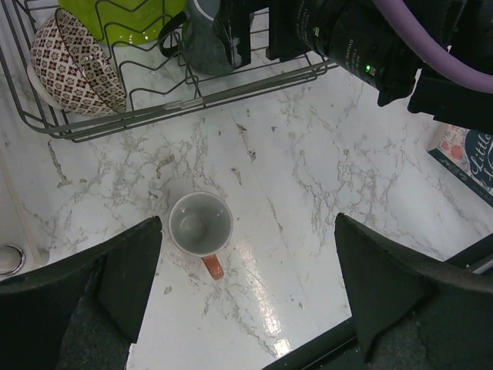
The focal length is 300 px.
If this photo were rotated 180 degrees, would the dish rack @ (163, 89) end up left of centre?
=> No.
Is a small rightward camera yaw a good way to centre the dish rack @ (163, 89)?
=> No.
